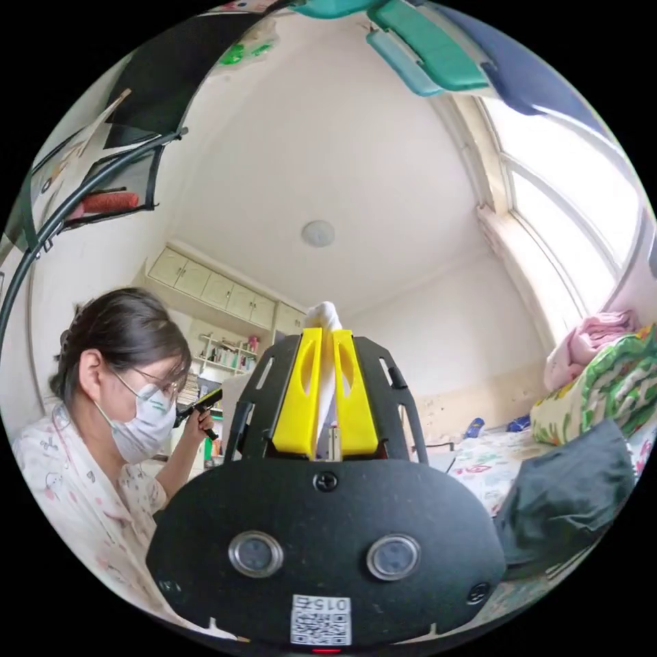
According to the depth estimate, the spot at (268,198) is 8 feet from the camera.
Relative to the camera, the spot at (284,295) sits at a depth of 13 feet.
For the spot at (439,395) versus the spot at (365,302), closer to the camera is the spot at (439,395).
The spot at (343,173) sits 7 feet from the camera.
